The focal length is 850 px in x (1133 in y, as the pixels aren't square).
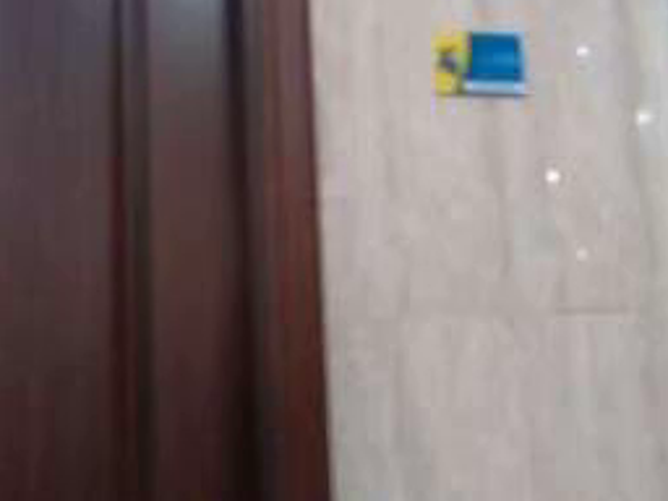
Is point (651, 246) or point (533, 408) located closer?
point (533, 408)

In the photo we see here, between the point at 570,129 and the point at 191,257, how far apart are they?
18.94 inches

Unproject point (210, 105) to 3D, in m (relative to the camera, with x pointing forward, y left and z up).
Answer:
(1.055, 0.158, 0.134)

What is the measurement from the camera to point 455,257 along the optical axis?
3.289 feet

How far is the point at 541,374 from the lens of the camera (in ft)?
3.285

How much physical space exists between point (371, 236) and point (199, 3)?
32.3cm

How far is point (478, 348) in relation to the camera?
0.988m

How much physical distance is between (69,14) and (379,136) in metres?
0.400

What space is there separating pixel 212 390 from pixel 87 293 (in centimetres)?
17.0

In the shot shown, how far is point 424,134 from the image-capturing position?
102.3cm

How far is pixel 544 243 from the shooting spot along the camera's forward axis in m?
1.036

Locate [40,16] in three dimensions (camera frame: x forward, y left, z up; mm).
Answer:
(1025, 364, 215)

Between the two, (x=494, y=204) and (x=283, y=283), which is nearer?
(x=283, y=283)

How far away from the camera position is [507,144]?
41.27 inches

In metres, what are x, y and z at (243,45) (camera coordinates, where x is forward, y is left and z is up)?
(1.010, 0.110, 0.181)

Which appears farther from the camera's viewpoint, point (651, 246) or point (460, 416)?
point (651, 246)

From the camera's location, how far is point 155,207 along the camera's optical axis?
1016 millimetres

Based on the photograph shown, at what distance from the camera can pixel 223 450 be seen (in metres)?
0.980

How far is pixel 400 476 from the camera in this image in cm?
93.6

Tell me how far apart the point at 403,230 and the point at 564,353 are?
0.723 ft

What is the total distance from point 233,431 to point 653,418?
498mm
